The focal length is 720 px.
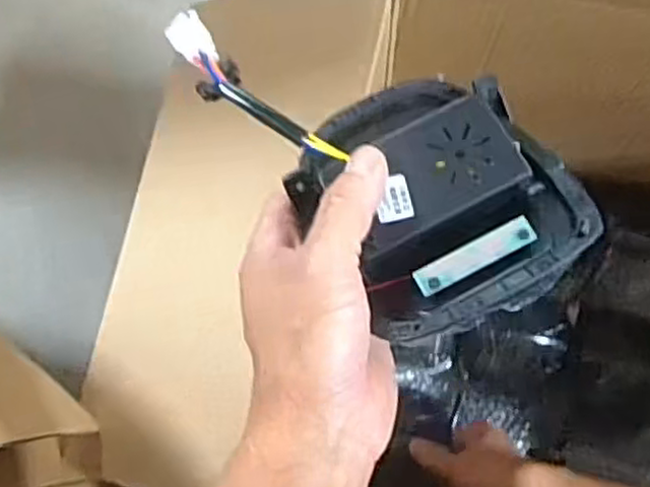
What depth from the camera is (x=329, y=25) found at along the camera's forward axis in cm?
54.7

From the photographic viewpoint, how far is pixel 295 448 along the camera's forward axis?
27.8 cm

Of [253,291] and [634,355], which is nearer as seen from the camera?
[253,291]

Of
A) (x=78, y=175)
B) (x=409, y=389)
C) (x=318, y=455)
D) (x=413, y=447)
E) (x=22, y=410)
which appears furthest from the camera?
(x=78, y=175)

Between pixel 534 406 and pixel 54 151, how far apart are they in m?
0.657

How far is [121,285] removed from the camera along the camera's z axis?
0.606 metres

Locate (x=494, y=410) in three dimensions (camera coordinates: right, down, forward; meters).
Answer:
(0.185, 0.183, 0.782)

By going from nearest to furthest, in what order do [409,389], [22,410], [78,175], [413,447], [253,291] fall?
[253,291]
[22,410]
[413,447]
[409,389]
[78,175]

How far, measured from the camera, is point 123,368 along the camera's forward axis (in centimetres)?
59.1

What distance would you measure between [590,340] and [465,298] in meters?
0.518

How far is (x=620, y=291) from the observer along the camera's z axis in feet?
2.604

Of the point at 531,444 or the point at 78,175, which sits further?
the point at 78,175

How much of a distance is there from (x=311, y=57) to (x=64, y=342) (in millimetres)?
550

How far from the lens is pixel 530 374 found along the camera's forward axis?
2.529ft

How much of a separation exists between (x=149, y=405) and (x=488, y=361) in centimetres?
36.6

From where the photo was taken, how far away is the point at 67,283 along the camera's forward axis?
92.0cm

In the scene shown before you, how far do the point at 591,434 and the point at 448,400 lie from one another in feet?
0.523

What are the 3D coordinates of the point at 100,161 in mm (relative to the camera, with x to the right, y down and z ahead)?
(-283, -103, 928)

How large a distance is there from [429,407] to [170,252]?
34.5 centimetres

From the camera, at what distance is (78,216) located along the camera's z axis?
92.1 centimetres

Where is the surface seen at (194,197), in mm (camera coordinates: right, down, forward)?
(-111, -39, 622)

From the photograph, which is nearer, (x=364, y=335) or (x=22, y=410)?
(x=364, y=335)

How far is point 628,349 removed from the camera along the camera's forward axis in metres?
0.747
